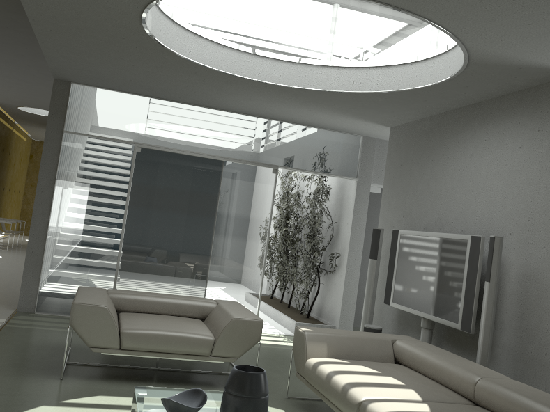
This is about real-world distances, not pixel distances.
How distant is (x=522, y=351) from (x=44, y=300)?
5158 mm

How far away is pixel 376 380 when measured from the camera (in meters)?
3.97

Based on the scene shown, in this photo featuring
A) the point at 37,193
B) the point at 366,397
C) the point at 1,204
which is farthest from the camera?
the point at 1,204

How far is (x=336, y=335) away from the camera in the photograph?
4727mm

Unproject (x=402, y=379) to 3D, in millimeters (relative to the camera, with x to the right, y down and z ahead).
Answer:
(843, 1148, 4095)

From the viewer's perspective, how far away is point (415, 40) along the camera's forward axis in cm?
498

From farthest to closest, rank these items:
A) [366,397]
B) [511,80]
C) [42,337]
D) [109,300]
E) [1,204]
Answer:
[1,204], [42,337], [109,300], [511,80], [366,397]

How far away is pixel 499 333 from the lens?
4.86 metres

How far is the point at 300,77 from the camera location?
234 inches

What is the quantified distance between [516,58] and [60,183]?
5157 mm

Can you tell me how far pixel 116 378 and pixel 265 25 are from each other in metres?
3.07

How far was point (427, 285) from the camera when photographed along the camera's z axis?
559 cm

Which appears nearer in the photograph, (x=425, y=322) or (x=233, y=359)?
(x=233, y=359)

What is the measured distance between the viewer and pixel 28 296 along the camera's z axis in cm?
711

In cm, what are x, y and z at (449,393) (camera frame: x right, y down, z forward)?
(110, 118, 390)

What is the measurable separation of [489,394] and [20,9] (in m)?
5.99

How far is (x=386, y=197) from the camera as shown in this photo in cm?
721

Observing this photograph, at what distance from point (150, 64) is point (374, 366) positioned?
11.3ft

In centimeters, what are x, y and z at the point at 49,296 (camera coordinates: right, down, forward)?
(-259, 104, 717)

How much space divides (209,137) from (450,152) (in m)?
3.05

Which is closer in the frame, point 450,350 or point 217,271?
point 450,350

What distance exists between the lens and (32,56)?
8.85 metres
